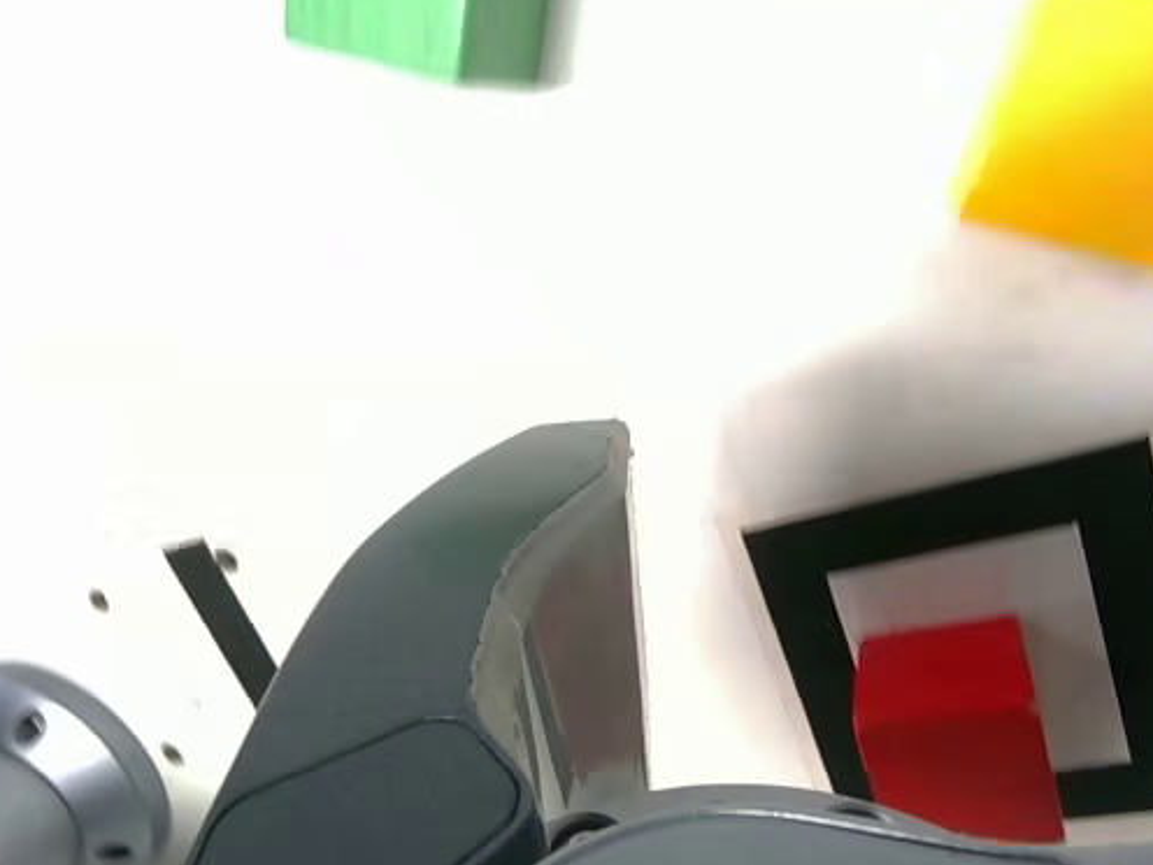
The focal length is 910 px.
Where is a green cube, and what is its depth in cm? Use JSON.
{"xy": [456, 17], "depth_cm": 16.9}
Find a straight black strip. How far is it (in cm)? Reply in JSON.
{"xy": [194, 563], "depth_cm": 30.0}
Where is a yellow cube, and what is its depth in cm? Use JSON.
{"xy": [1128, 117], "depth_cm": 14.6}
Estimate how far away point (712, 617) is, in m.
0.253
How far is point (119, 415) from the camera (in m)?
0.283
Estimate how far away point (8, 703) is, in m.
0.337
